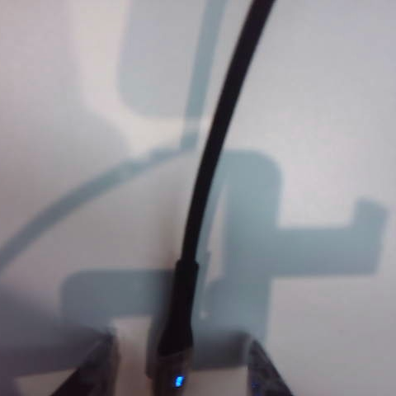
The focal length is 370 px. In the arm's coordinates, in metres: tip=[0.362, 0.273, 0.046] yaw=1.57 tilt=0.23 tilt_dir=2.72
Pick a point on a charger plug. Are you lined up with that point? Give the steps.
Charger plug: pixel (176, 342)
Where the gripper would land: (181, 342)
Error right in the image ≈ -0.001 m
Error up in the image ≈ 0.002 m
Image right, in the arm's axes = (cos(yaw), sin(yaw)) = (cos(1.57), sin(1.57)) = (0.001, 1.000)
Image up, in the arm's axes = (-sin(yaw), cos(yaw)) = (-1.000, 0.001)
Move = error right × image right + error up × image up = -0.001 × (0.001, 1.000) + 0.002 × (-1.000, 0.001) = (-0.002, -0.001) m
New position = tip + move = (0.362, 0.273) + (-0.002, -0.001) = (0.360, 0.272) m
Distance to move = √((-0.002)² + (-0.001)²) = 0.002 m
Lined up (within 0.02 m)? 0.002 < 0.02, so yes
